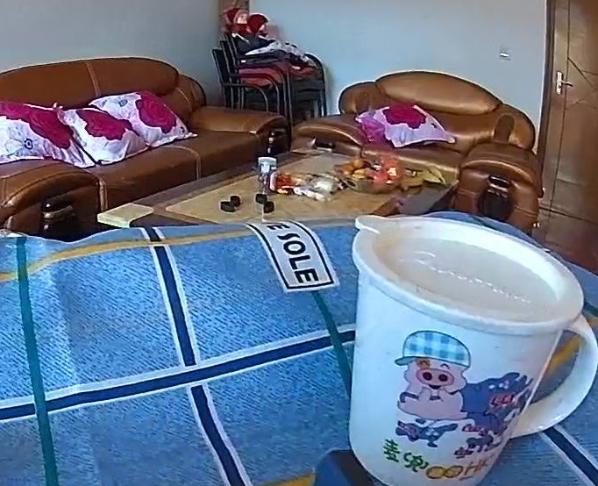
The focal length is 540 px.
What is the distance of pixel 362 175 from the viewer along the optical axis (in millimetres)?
1898

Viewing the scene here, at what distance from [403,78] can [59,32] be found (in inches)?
89.96

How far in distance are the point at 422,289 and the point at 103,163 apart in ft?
7.593

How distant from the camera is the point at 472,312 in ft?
0.577

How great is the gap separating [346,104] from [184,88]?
113.5 cm

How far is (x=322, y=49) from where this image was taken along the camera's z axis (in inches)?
161.51

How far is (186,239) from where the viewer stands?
0.300 metres

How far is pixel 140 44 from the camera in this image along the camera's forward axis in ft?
11.366

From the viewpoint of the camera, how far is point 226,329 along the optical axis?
275 mm

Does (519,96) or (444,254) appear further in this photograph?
(519,96)

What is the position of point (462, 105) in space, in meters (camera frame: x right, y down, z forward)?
(1.136, -0.923, 3.454)

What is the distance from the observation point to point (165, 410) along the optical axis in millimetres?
245

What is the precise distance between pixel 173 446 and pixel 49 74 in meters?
2.860

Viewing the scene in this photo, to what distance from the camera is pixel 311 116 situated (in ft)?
13.230

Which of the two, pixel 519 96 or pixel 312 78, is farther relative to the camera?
pixel 312 78

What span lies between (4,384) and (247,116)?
11.011 feet

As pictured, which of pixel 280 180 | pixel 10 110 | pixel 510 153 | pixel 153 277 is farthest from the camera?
pixel 510 153

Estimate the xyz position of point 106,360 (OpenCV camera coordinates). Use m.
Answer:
(-0.093, 0.058, 0.247)

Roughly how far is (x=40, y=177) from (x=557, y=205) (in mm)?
3545

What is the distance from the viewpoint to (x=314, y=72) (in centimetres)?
397.6

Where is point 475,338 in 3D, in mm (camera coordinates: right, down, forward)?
(62, 30, 178)

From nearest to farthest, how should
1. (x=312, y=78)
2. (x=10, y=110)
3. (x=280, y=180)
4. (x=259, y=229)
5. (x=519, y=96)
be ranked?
1. (x=259, y=229)
2. (x=280, y=180)
3. (x=10, y=110)
4. (x=519, y=96)
5. (x=312, y=78)
